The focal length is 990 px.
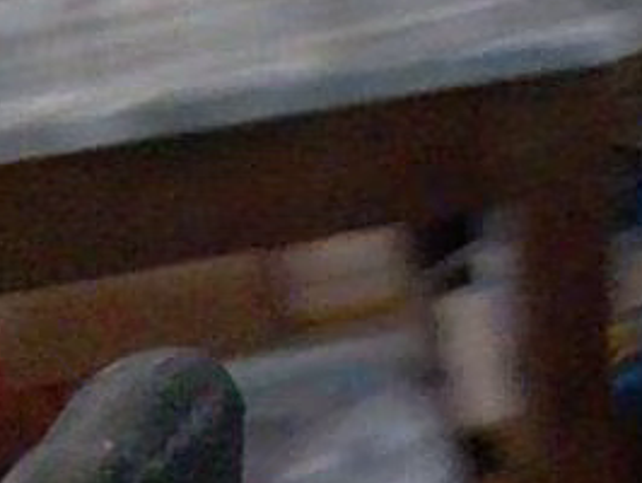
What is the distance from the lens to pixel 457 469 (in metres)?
0.867

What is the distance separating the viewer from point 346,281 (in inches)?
39.65

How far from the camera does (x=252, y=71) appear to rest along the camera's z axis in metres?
0.483

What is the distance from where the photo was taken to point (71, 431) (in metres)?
0.082

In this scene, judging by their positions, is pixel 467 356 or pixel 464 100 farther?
pixel 467 356

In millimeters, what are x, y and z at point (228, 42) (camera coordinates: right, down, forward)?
(-46, -103, 540)

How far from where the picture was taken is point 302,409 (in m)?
1.007

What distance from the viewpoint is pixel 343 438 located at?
3.117 ft

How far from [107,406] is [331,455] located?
0.869 meters

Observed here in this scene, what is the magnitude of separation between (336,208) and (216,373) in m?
0.394

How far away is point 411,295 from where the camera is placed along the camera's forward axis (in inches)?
39.64

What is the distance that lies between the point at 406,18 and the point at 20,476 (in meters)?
0.481

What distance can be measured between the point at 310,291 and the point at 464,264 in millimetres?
161

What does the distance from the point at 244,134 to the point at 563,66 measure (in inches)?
6.03

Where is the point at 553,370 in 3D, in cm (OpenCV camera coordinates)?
(13.6, 7.5, 55.0)

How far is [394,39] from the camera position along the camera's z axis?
1.639 ft

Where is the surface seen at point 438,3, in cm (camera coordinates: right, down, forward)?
(6.6, -13.0, 54.9)

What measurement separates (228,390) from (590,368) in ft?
1.582

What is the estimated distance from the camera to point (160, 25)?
1.955ft
